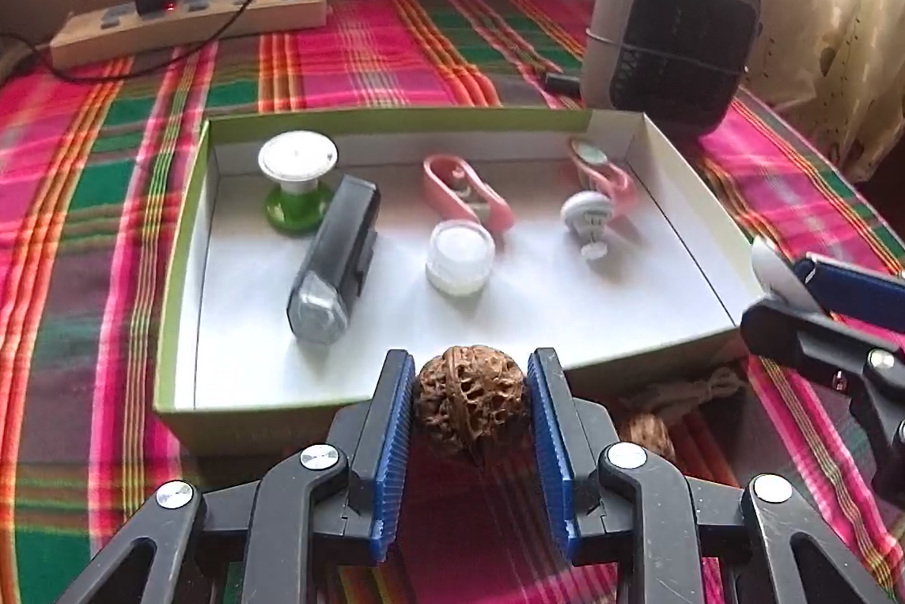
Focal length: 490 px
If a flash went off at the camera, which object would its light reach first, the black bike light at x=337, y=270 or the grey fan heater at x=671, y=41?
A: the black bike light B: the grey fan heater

A

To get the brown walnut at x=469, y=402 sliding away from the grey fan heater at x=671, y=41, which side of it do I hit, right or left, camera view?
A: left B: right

B

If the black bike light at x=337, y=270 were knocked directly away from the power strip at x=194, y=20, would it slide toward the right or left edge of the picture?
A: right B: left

A

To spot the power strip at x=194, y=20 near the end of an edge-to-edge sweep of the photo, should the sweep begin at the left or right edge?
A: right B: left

A

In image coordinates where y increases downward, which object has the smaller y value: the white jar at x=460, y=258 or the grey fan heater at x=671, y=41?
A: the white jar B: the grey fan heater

B

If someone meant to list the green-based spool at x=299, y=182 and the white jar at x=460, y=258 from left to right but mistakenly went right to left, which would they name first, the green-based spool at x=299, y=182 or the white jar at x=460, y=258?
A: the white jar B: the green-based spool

A

